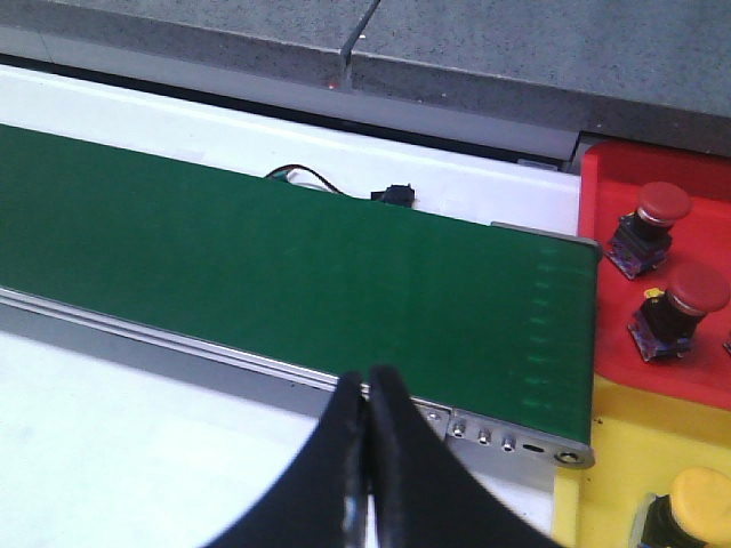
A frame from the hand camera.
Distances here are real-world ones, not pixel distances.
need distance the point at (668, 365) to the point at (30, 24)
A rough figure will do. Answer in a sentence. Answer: The point at (30, 24) lies at a distance from the point at (668, 365) of about 0.70m.
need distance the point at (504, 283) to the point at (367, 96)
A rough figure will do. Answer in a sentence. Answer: The point at (367, 96) lies at a distance from the point at (504, 283) of about 0.27m.
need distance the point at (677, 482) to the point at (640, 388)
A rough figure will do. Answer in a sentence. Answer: The point at (640, 388) lies at a distance from the point at (677, 482) of about 0.09m.
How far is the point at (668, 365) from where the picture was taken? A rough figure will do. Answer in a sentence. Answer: The z-distance from the camera to the point at (668, 365) is 0.41m.
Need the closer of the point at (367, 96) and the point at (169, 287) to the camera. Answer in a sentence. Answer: Between the point at (169, 287) and the point at (367, 96), the nearer to the camera turns out to be the point at (169, 287).
